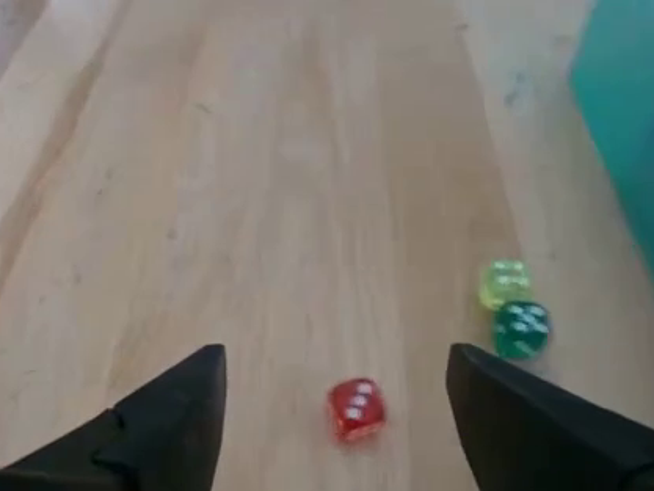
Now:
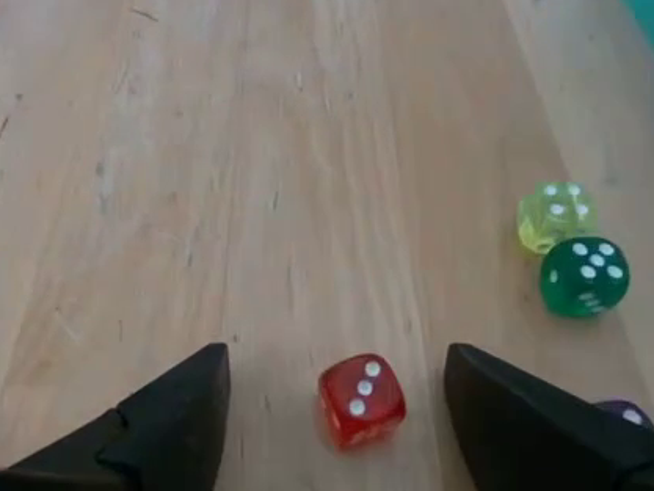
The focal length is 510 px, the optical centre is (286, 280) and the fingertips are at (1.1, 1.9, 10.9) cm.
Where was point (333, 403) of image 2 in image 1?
[337, 409]
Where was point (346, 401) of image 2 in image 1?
[345, 408]
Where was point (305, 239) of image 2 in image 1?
[322, 293]
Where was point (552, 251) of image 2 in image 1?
[501, 309]
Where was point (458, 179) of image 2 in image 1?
[437, 248]
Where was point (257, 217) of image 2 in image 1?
[288, 275]
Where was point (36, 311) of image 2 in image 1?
[128, 340]
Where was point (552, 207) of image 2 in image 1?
[499, 278]
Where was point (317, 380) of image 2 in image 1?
[326, 394]
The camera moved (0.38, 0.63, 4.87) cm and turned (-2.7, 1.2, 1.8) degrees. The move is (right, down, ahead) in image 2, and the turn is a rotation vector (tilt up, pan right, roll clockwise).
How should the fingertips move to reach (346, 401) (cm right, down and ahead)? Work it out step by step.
Same point in image 1: (345, 408)
Lens distortion: small, but there's too little parallax to triangulate reliably
Estimated depth ~ 10.0 cm
Right of the camera = (x - centre x) * depth / focal length = (346 - 286) * 10.0 / 510 = 1.2 cm
Down from the camera = (y - centre y) * depth / focal length = (401 - 280) * 10.0 / 510 = 2.4 cm
Offset = (right, down, depth) - fingertips = (1.2, 2.4, 10.0) - (1.1, 1.9, 10.9) = (0.1, 0.5, -0.9) cm
Is that point where the fingertips would close? yes
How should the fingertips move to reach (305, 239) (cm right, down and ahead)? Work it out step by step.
Same point in image 1: (322, 293)
Lens distortion: small
Without the rotation = (322, 293) rotated by (2.7, -1.2, -1.8) degrees = (311, 268)
Disparity in y = 268 - 239 = 29 px
Pixels from centre = 268 - 280 = -12 px
Depth = (focal length * move down - pixels from centre * move ahead) / disparity = (510 * 0.63 - (-12) * 4.87) / 29 = (321.3 - (-58.44)) / 29 = 379.74 / 29 = 13.1 cm
Right of the camera = (x - centre x) * depth / focal length = (305 - 286) * 13.1 / 510 = 0.5 cm
Down from the camera = (y - centre y) * depth / focal length = (239 - 280) * 13.1 / 510 = -1.1 cm
Offset = (right, down, depth) - fingertips = (0.5, -1.1, 13.1) - (1.1, 1.9, 10.9) = (-0.6, -3.0, 2.2) cm
Is that point where the fingertips would close? no
